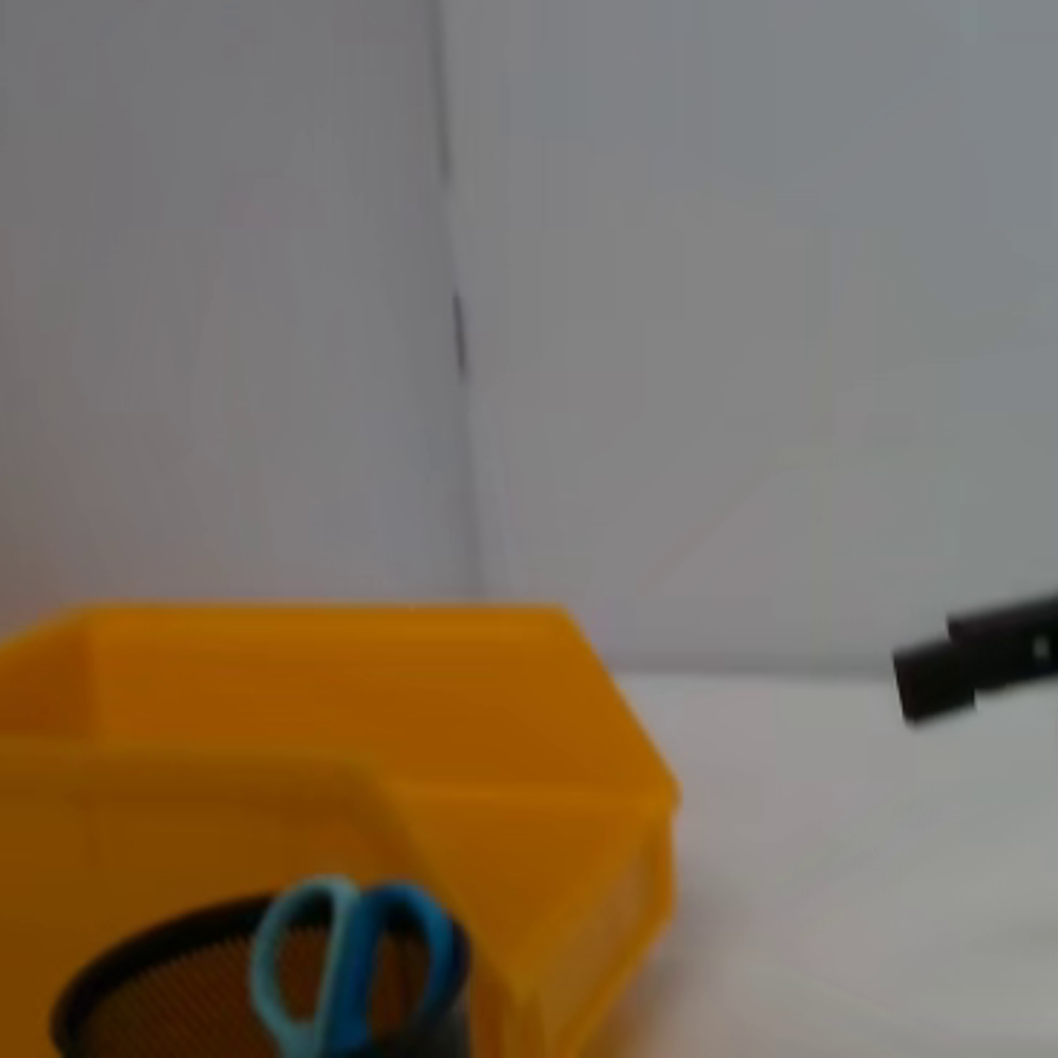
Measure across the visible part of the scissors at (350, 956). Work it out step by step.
Actual size ≈ 4.4 cm
Edges: (251, 1000), (446, 914)
Apparent size = √((446 − 251)² + (1000 − 914)²) = 213 px
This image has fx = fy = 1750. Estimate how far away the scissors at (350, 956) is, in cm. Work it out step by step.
Distance from the camera = focal length × actual size ÷ apparent size = 1750 × 4.4 ÷ 213 = 36.2 cm
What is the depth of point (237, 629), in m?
0.586
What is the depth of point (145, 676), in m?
0.598
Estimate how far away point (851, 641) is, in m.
0.862
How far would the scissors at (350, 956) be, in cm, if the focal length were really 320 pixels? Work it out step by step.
Distance from the camera = focal length × actual size ÷ apparent size = 320 × 4.4 ÷ 213 = 6.6 cm
